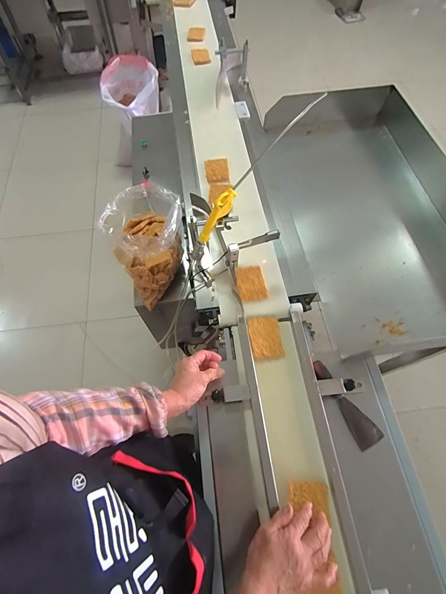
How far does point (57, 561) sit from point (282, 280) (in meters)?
0.633

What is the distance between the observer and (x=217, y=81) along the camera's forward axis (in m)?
1.080

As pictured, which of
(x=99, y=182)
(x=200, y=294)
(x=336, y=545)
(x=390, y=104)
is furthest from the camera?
(x=99, y=182)

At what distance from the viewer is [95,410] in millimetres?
401

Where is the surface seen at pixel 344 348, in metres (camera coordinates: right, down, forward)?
(0.268, 0.114, 0.658)

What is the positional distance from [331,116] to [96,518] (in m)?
1.217

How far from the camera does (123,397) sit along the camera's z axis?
450mm

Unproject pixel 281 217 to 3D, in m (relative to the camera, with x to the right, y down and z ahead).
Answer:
(0.162, -0.224, 0.837)

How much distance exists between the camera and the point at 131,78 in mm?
1700

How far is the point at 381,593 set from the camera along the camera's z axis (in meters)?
0.464

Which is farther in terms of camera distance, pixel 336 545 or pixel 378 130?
pixel 378 130

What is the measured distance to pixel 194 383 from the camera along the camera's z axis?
1.720 ft

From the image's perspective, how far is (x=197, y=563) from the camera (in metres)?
0.348

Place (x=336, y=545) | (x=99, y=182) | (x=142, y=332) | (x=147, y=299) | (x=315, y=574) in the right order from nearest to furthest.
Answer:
(x=315, y=574), (x=336, y=545), (x=147, y=299), (x=142, y=332), (x=99, y=182)

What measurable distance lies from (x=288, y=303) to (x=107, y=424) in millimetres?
467

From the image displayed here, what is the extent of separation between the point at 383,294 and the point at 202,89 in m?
0.967

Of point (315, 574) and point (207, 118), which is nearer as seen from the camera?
point (315, 574)

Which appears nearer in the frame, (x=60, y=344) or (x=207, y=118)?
(x=207, y=118)

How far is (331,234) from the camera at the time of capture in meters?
0.915

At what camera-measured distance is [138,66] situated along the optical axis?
166.0 centimetres

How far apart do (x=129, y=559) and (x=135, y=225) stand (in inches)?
28.22

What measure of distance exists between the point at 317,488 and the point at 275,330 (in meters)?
0.301

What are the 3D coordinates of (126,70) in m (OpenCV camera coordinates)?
(-0.559, -1.302, 1.663)
